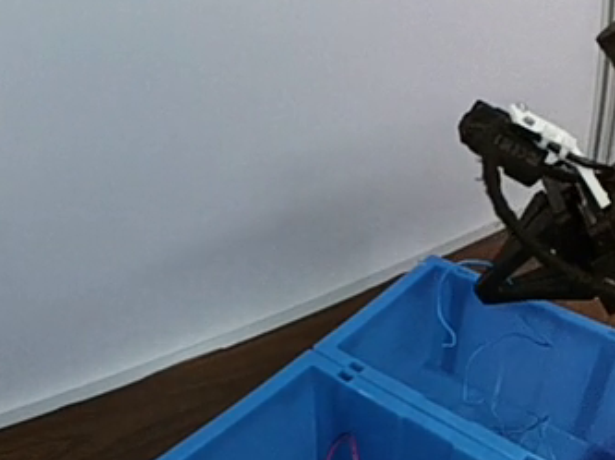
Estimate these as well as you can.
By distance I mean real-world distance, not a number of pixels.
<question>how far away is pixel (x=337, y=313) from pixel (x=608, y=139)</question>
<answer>50.9 centimeters.</answer>
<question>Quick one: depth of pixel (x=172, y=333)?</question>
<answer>60.3 centimeters.</answer>
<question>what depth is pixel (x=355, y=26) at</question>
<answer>56.7 centimeters.</answer>
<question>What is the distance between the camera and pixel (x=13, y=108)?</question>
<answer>43.5 centimeters.</answer>
